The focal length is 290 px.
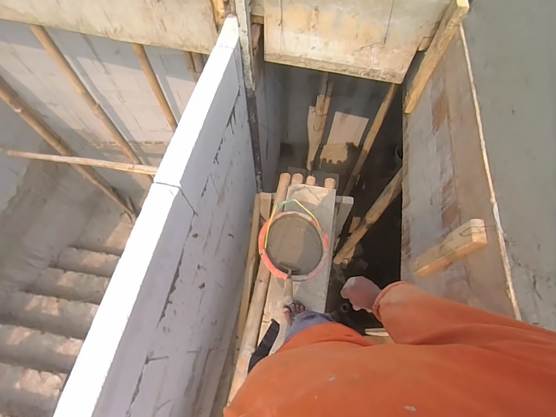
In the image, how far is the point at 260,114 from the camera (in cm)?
186.7

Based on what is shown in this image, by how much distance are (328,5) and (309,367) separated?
120.5 centimetres

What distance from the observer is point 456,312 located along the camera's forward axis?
0.392 m

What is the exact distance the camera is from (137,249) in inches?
29.21

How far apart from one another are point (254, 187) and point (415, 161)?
1.096m

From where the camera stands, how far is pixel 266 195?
59.04 inches

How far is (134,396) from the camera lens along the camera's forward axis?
0.794 metres

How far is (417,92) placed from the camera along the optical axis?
113.2 cm

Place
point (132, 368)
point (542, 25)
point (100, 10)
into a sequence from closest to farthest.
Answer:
point (132, 368), point (542, 25), point (100, 10)

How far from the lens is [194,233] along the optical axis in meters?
1.007

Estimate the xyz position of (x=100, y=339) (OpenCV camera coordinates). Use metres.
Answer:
(-0.387, 0.283, 0.671)

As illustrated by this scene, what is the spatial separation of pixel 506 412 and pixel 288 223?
1.097 m

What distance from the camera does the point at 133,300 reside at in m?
0.706

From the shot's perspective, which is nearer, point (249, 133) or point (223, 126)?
point (223, 126)

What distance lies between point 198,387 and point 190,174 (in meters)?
1.099

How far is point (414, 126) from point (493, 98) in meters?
0.310

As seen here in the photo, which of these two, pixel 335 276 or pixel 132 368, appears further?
pixel 335 276

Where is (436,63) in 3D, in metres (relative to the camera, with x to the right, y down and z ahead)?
(0.564, -0.518, 0.994)

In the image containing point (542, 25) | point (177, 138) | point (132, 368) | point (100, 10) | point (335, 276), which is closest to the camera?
point (132, 368)

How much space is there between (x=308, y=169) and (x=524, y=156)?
2.138m

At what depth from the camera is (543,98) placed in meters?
0.849

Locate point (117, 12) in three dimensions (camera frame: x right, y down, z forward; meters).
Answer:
(-0.708, -0.868, 1.256)

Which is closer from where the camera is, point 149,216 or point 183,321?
point 149,216
